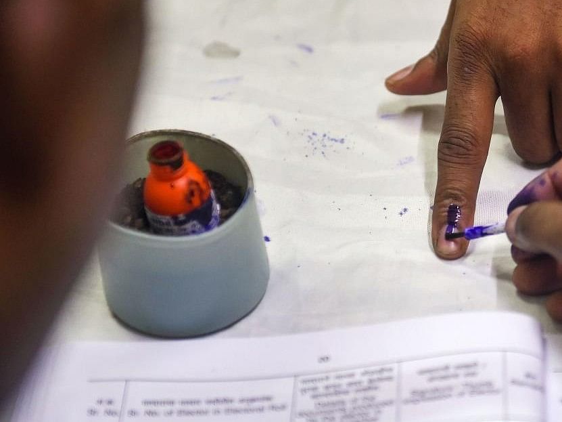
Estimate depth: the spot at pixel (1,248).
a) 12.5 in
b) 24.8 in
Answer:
a)
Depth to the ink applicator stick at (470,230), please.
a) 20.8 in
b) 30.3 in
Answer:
a)
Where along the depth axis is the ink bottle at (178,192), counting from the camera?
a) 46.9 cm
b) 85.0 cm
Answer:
a)
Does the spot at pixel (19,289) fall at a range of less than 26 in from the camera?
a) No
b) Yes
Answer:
b)
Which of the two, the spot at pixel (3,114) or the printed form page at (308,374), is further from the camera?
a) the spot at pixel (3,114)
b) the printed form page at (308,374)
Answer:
b)
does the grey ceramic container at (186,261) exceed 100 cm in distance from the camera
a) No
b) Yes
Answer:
a)
